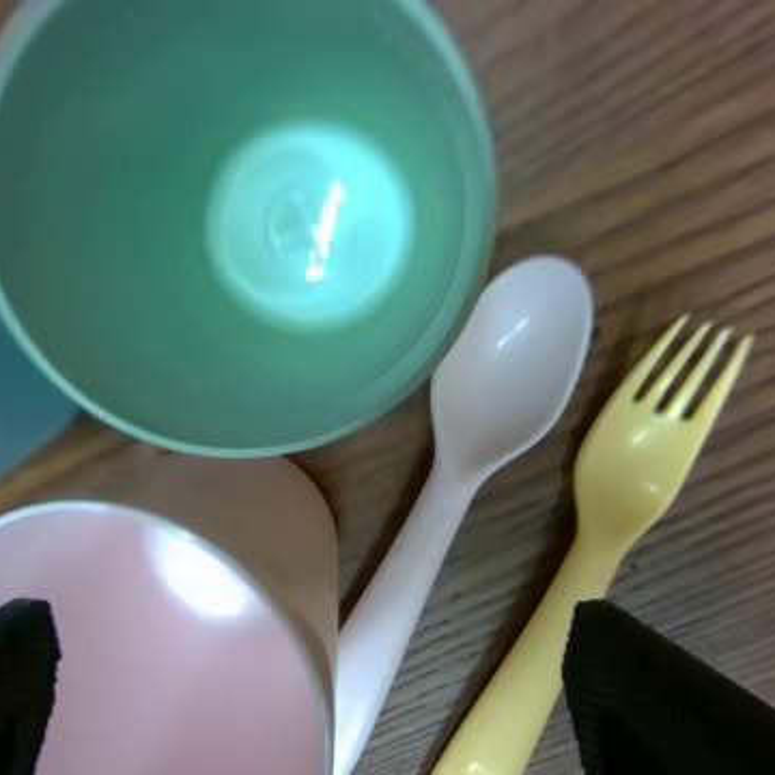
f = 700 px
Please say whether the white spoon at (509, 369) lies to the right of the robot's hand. Yes.
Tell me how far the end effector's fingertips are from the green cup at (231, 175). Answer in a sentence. From the fingertips, the distance to the green cup at (231, 175) comes to 11.9 cm.
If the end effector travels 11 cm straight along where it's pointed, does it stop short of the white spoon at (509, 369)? No.
